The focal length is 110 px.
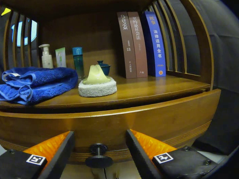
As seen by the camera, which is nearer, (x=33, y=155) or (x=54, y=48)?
(x=33, y=155)

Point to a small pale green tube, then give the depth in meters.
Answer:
(61, 57), 0.363 meters

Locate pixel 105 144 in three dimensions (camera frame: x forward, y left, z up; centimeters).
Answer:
(13.7, 1.7, -8.8)

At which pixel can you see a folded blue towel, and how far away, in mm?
(36, 84), 165 mm

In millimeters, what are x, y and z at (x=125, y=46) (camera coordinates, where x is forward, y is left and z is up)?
(328, -24, 153)

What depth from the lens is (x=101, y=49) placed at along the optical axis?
472 millimetres

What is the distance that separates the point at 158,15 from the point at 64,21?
1.415 ft

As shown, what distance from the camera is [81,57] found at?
0.39 meters

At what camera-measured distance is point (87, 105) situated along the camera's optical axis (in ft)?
0.52

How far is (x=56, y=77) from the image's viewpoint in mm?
214

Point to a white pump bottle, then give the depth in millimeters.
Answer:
(46, 57), 352 millimeters

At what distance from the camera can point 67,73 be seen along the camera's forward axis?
0.829 feet

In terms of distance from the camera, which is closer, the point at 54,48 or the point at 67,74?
the point at 67,74

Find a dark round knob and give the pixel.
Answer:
[99, 158]

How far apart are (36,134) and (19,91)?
86 millimetres

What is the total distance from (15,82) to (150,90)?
284 mm

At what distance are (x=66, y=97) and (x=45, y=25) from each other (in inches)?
19.98

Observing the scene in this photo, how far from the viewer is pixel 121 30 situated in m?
0.31

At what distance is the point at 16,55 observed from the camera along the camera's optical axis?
23.5 centimetres

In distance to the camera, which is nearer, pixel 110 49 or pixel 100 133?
pixel 100 133

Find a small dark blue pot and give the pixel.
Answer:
(103, 67)

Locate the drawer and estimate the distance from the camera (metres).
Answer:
(103, 124), 0.132 metres

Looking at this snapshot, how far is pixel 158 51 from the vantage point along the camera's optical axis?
328mm
